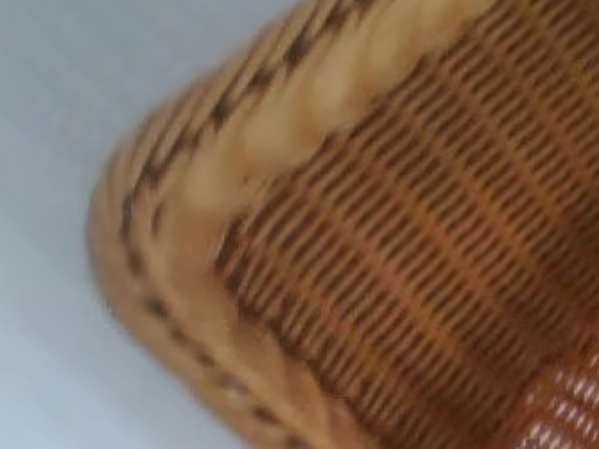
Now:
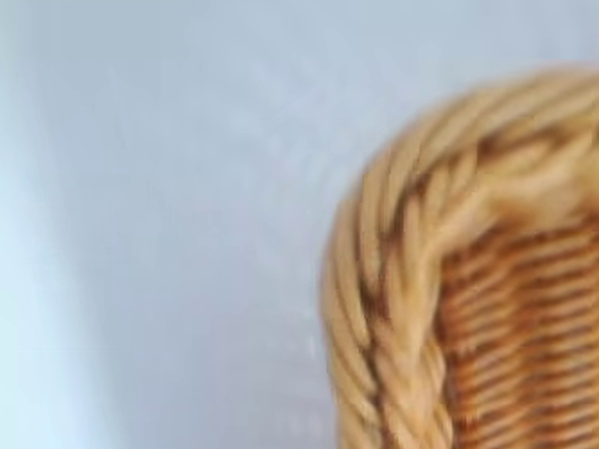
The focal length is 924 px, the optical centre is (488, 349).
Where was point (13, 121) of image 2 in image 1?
out of view
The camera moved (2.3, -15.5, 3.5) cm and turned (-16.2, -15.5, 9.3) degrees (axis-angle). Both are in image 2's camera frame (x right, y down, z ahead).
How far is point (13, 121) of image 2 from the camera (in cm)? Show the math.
Same point in image 1: out of view, so can't triangulate
Depth ≈ 22.5 cm
